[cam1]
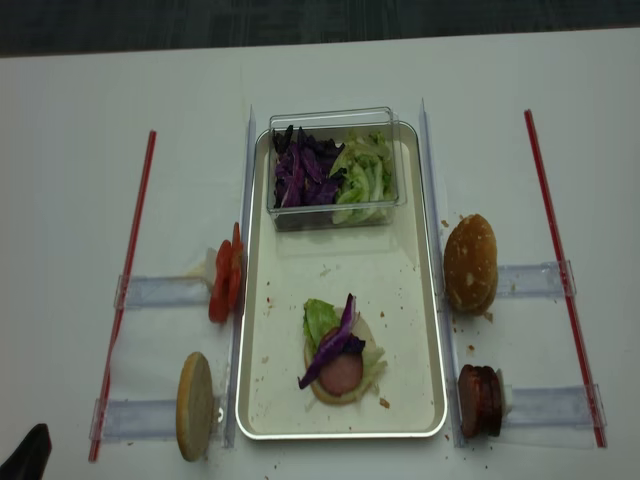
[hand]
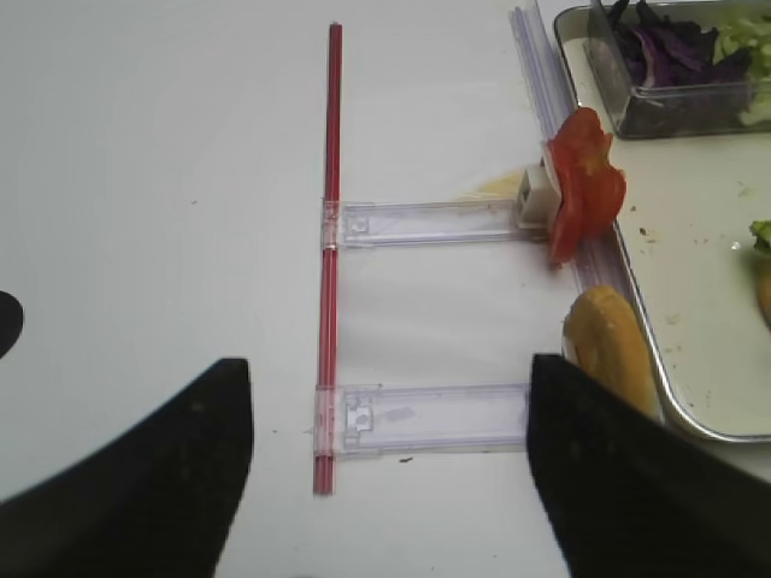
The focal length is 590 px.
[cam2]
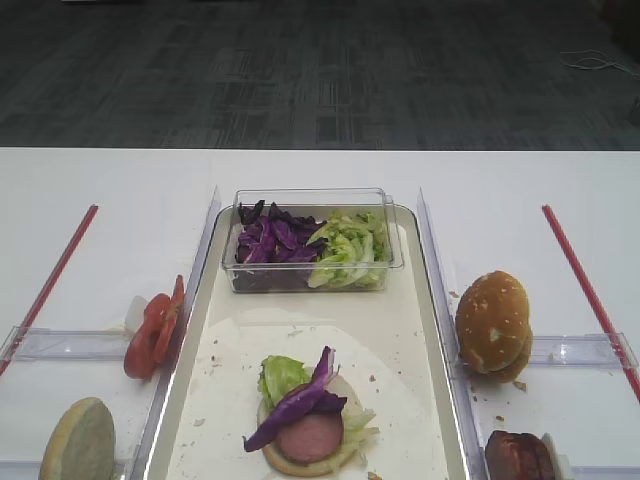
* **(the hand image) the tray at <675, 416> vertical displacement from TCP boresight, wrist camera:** down by 121mm
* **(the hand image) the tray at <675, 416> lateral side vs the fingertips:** right
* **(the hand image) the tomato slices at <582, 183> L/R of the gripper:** right
